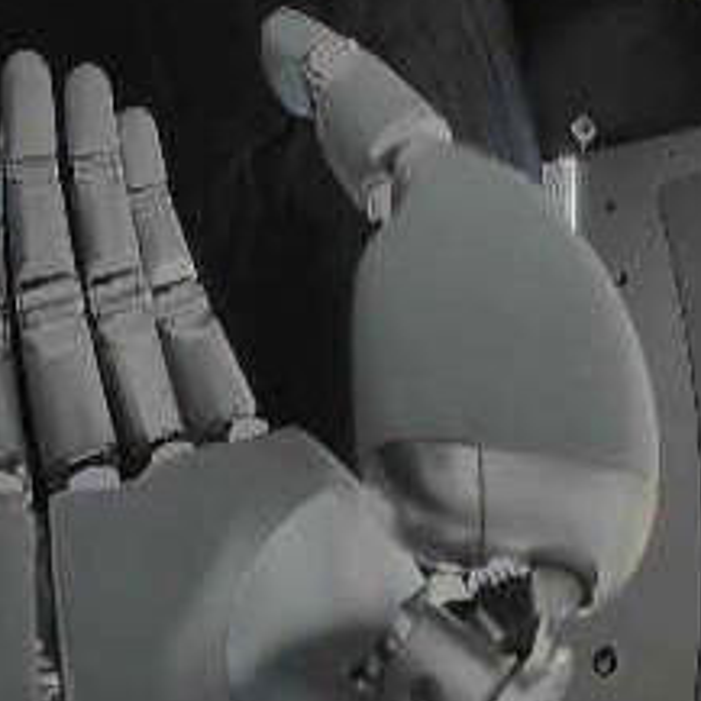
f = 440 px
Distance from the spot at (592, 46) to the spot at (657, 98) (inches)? 20.4 in
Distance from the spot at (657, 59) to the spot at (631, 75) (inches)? 7.3 in
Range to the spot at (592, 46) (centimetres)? 219.8 cm
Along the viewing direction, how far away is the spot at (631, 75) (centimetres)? 222.1 cm
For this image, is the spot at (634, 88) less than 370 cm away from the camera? yes
